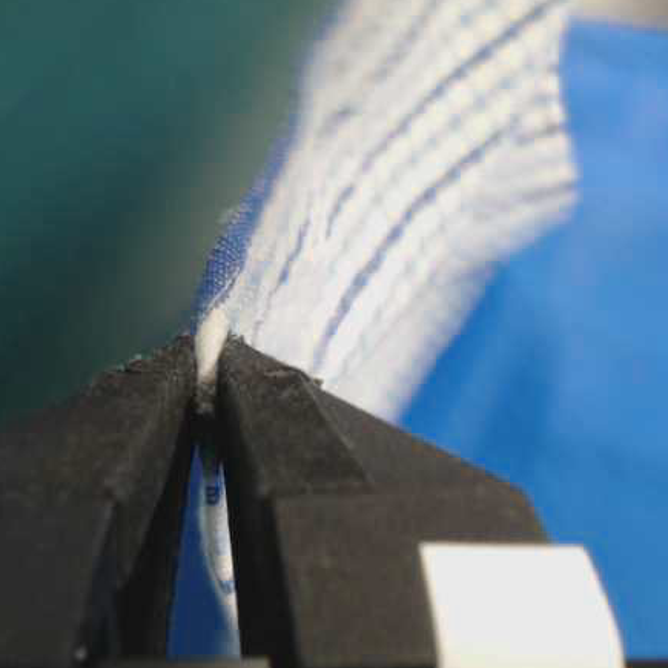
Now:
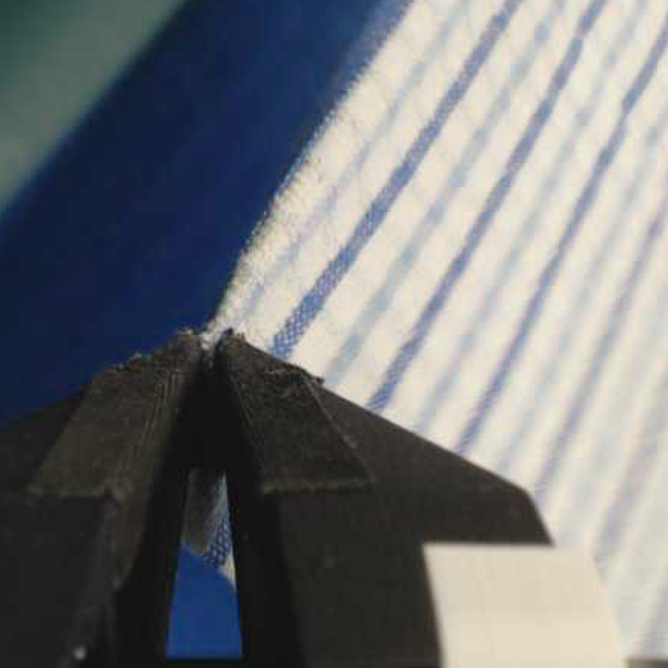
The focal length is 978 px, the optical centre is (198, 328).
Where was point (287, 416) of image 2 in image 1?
on the gripper
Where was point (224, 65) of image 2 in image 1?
hidden
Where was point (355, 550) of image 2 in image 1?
on the gripper
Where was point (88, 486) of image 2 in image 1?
on the gripper
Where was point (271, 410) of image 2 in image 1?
on the gripper
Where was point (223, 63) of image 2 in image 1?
hidden
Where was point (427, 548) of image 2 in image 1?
on the gripper
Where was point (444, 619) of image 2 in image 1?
on the gripper
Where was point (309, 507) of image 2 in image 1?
on the gripper
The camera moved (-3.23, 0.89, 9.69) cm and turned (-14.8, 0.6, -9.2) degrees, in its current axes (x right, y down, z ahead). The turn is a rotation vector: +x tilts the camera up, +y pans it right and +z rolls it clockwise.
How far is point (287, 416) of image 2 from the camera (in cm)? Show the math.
Same point in image 1: it moves with the camera, so can't triangulate
Estimated depth ≈ 11.6 cm
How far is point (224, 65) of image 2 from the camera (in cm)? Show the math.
Same point in image 1: hidden, so can't triangulate
Estimated depth ≈ 35.7 cm
